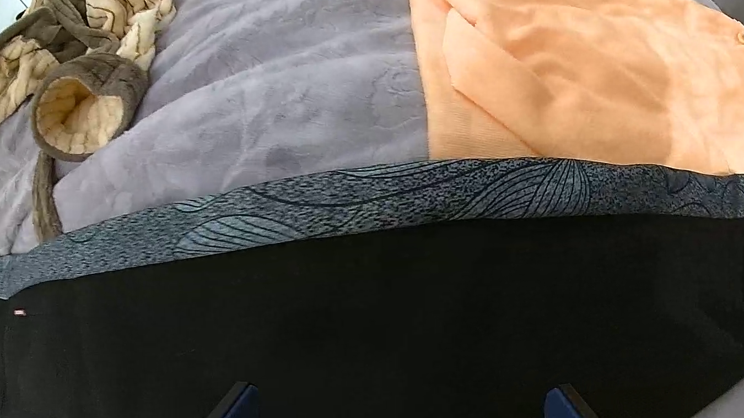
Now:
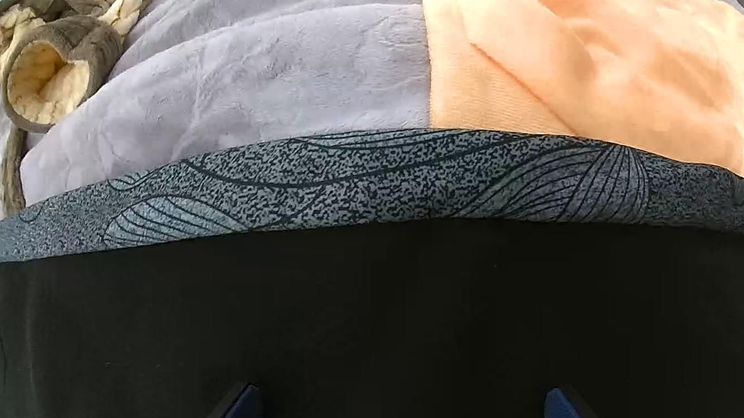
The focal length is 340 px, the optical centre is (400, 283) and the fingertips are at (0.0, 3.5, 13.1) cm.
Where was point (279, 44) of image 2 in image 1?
[309, 94]
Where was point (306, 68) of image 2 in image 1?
[333, 113]
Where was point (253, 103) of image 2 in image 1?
[292, 141]
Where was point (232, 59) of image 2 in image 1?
[271, 105]
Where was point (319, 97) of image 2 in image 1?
[345, 135]
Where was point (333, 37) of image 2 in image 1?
[351, 88]
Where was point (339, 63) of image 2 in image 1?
[358, 109]
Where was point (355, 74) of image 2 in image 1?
[371, 117]
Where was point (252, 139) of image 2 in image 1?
[295, 169]
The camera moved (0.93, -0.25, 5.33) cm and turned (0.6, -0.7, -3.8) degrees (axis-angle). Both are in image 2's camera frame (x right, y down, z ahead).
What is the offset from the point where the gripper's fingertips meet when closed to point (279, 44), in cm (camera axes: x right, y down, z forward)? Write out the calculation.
In image 1: (309, 94)
Lens distortion: too large to triangulate
Depth ≈ 13.9 cm
Right of the camera ≈ -6.5 cm
Down from the camera ≈ -12.7 cm
Offset = (right, down, depth) - fingertips = (-6.5, -12.7, 13.9) - (0.0, 3.5, 13.1) = (-6.5, -16.2, 0.8) cm
Would the fingertips close on that exact spot? no
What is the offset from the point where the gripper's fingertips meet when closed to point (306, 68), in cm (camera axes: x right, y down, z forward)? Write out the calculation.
In image 1: (333, 113)
Lens distortion: too large to triangulate
Depth ≈ 13.8 cm
Right of the camera ≈ -4.6 cm
Down from the camera ≈ -10.6 cm
Offset = (right, down, depth) - fingertips = (-4.6, -10.6, 13.8) - (0.0, 3.5, 13.1) = (-4.6, -14.1, 0.7) cm
Would the fingertips close on that exact spot? no
